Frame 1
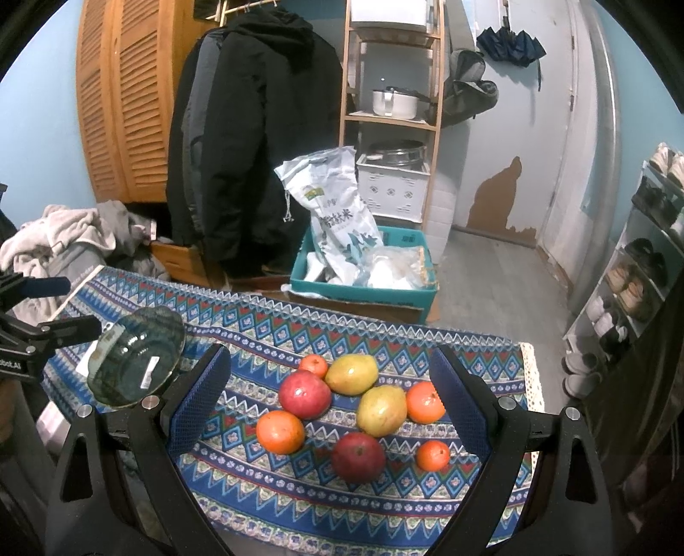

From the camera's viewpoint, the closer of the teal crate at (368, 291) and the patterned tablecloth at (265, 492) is the patterned tablecloth.
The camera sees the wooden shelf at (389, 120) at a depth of 0.668 meters.
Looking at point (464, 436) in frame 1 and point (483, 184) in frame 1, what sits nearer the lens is point (464, 436) in frame 1.
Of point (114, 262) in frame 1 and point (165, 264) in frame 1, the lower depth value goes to point (114, 262) in frame 1.
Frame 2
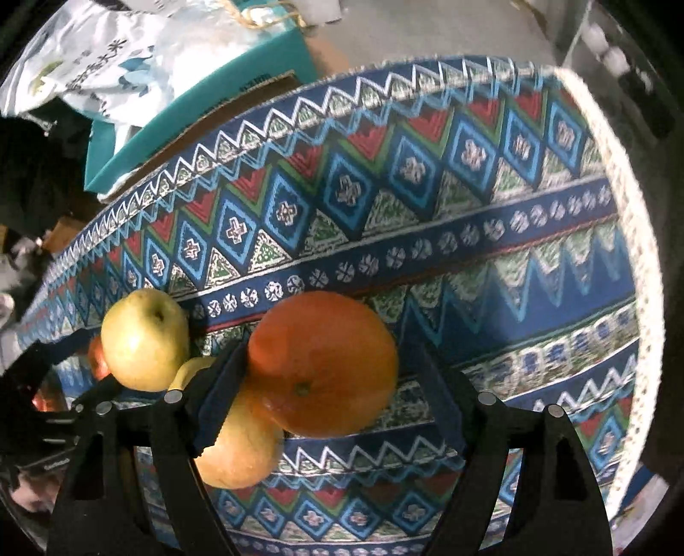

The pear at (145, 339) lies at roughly 0.114 meters from the camera.
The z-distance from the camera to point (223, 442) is 0.092 meters.
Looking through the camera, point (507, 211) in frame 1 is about 1.398 meters away.
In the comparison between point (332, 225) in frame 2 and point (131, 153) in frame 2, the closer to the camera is point (332, 225) in frame 2.
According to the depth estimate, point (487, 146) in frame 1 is 1.210 meters from the camera.
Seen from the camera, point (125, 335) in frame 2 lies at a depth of 0.111 meters.
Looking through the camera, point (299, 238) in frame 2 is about 0.145 meters away.
